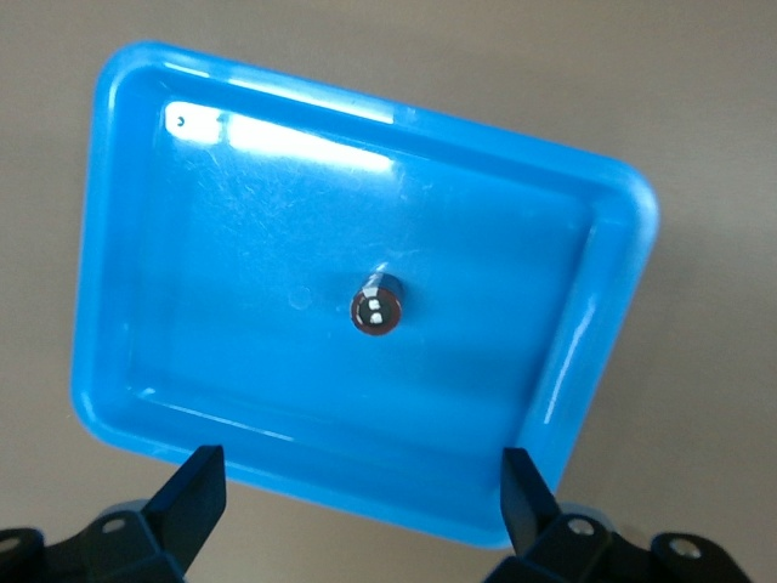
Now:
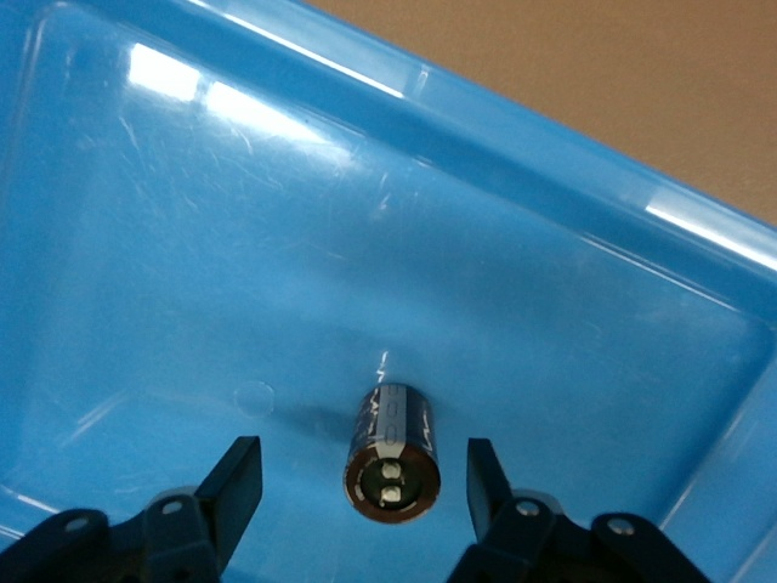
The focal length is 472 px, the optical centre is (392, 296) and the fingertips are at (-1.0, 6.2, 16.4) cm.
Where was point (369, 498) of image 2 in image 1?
[365, 322]
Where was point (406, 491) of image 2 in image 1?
[384, 315]
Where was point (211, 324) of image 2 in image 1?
[270, 256]
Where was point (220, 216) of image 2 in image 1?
[266, 194]
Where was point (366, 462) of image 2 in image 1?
[360, 301]
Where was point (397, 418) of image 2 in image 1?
[376, 280]
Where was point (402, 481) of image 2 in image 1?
[381, 310]
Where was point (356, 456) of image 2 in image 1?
[354, 299]
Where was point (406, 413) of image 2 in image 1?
[381, 278]
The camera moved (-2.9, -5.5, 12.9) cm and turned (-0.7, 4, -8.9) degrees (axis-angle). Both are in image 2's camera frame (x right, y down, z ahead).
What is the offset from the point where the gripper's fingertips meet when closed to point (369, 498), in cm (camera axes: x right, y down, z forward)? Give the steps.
In image 1: (365, 322)
Lens distortion: small
Without the rotation = (365, 322) rotated by (0.7, -4, 8.9) degrees = (329, 309)
Shift in y = 309 - 498 = -189 px
Pixels from centre = 309 - 296 = 13 px
Depth = (focal length * move down - pixels from centre * move ahead) / shift = (472 * (-5.5) - 13 * 12.9) / (-189) = (-2596 - 167.7) / (-189) = -2763.7 / (-189) = 14.6 cm
Right of the camera = (x - centre x) * depth / focal length = (369 - 392) * 14.6 / 472 = -0.7 cm
Down from the camera = (y - centre y) * depth / focal length = (498 - 296) * 14.6 / 472 = 6.2 cm
Offset = (right, down, depth) - fingertips = (-0.7, 6.2, 14.6) - (-1.0, 6.2, 16.4) = (0.3, 0.0, -1.8) cm
Is that point where the fingertips would close? yes
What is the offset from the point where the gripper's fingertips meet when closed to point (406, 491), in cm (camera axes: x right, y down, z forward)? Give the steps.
In image 1: (384, 315)
Lens distortion: small
Without the rotation = (384, 315) rotated by (0.7, -4, 8.9) degrees = (349, 305)
Shift in y = 305 - 491 = -186 px
Pixels from centre = 305 - 296 = 9 px
Depth = (focal length * move down - pixels from centre * move ahead) / shift = (472 * (-5.5) - 9 * 12.9) / (-186) = (-2596 - 116.1) / (-186) = -2712.1 / (-186) = 14.6 cm
Right of the camera = (x - centre x) * depth / focal length = (406 - 392) * 14.6 / 472 = 0.4 cm
Down from the camera = (y - centre y) * depth / focal length = (491 - 296) * 14.6 / 472 = 6.0 cm
Offset = (right, down, depth) - fingertips = (0.4, 6.0, 14.6) - (-1.0, 6.2, 16.4) = (1.4, -0.2, -1.8) cm
Is that point where the fingertips would close? yes
